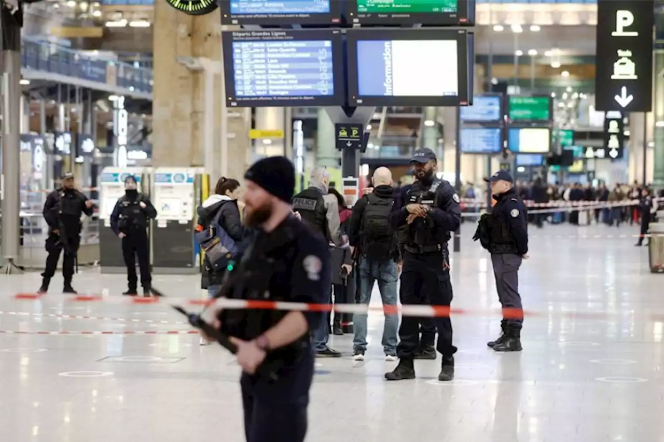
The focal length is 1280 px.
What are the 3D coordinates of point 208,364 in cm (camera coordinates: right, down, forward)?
(-105, 122, 1084)

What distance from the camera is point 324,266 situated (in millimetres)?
4953

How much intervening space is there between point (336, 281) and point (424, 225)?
1.94m

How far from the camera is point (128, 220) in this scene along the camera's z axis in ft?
55.9

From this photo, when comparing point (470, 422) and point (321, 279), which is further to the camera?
point (470, 422)

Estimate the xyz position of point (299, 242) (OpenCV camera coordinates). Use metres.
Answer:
(-0.13, 0.08, 4.89)

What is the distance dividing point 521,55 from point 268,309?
174 feet

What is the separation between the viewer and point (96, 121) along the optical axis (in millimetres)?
52531

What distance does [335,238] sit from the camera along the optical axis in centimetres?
1112

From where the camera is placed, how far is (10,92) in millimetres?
21859

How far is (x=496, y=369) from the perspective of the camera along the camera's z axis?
420 inches

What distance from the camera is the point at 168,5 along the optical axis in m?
23.9

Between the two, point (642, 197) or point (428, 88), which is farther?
point (642, 197)

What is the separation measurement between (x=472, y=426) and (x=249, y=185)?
360 centimetres

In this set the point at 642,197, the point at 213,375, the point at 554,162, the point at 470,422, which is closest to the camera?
the point at 470,422

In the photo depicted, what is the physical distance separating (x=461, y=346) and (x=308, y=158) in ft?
164

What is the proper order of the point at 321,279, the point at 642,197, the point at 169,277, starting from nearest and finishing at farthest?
1. the point at 321,279
2. the point at 169,277
3. the point at 642,197

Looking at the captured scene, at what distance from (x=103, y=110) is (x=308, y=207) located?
43170mm

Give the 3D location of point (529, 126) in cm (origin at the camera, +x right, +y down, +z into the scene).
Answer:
(710, -341, 4591)

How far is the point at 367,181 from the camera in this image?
84.1ft

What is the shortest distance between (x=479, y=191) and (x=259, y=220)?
51699mm

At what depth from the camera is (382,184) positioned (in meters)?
11.1

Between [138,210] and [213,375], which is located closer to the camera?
[213,375]
